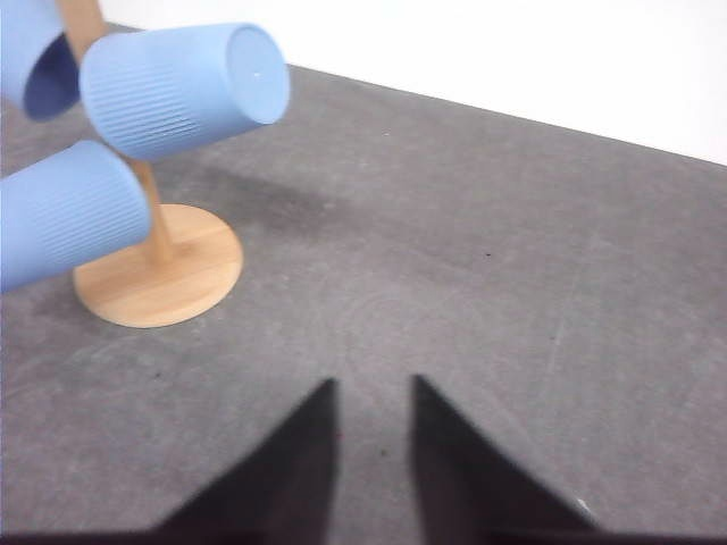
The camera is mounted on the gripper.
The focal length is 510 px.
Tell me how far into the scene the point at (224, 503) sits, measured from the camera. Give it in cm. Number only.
7.2
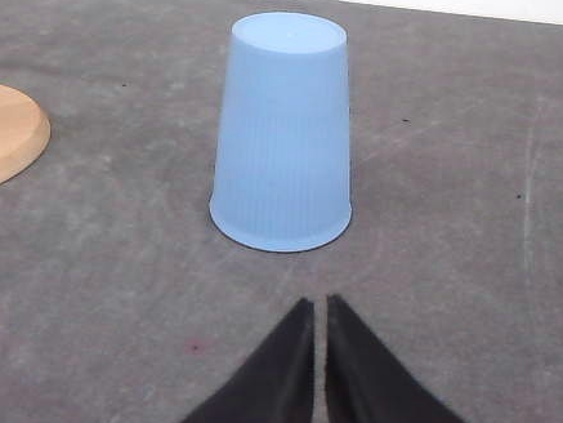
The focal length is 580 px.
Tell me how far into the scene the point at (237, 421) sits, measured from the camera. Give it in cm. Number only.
7.9
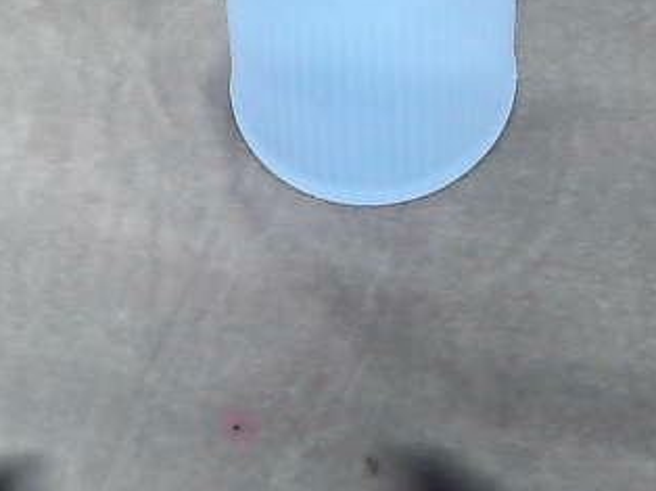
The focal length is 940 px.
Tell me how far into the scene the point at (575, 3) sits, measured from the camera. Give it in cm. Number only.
29.1
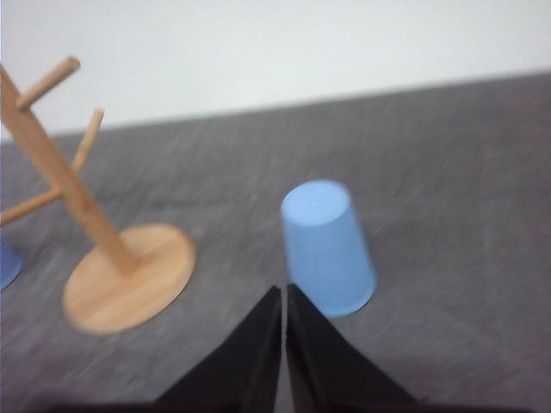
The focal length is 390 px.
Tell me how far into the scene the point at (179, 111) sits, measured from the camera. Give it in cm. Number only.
76.8
